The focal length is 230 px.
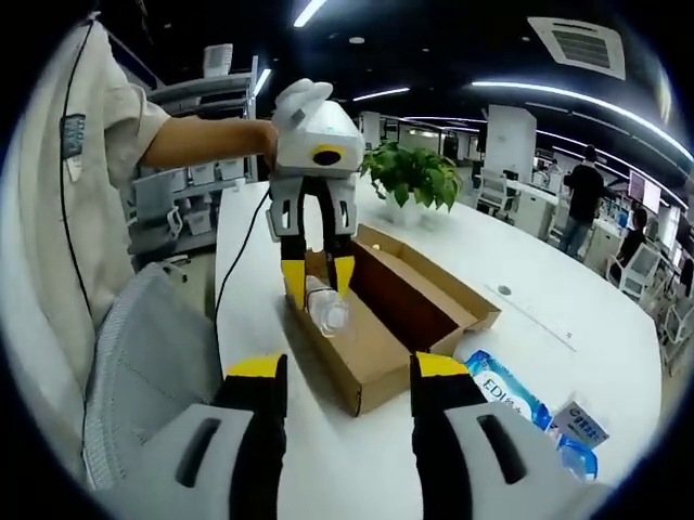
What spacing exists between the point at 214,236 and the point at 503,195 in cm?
369.3

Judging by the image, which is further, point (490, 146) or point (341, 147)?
point (490, 146)

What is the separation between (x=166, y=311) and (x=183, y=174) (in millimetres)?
2238

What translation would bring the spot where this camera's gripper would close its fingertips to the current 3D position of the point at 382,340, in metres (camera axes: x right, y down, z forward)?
(0.044, 0.080, 0.218)

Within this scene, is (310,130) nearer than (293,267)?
Yes

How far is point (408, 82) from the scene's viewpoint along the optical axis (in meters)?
3.854

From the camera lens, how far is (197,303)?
147.2 centimetres

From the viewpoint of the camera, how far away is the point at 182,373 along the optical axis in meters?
0.228

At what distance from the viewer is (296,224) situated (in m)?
0.203

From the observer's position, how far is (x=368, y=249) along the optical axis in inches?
17.41

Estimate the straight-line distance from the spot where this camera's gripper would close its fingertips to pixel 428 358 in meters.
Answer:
0.045

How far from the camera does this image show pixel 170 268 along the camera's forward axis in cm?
170.2

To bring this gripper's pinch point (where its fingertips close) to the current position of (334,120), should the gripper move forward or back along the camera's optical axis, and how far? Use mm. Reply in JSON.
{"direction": "forward", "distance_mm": 29}

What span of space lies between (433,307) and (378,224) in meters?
0.533

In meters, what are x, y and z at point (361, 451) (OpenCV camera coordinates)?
(0.016, 0.223, 0.190)

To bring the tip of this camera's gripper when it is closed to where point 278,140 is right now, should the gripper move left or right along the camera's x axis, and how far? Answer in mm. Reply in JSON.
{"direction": "left", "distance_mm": 70}

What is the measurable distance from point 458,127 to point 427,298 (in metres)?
6.448

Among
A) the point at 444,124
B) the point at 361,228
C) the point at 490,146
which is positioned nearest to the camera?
the point at 361,228

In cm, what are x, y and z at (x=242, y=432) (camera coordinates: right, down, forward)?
(-3.1, 5.2, 4.7)

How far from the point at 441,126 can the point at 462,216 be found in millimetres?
5749

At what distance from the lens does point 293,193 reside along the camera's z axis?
204 mm

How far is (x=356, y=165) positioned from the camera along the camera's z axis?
0.190m

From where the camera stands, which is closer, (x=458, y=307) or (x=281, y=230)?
(x=281, y=230)

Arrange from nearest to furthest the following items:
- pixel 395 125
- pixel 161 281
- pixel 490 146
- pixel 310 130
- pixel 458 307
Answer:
pixel 310 130
pixel 161 281
pixel 458 307
pixel 490 146
pixel 395 125

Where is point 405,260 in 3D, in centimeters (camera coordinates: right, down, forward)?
(13.8, 1.0, 53.9)

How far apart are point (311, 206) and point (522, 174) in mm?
5161

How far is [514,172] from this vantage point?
3.752 m
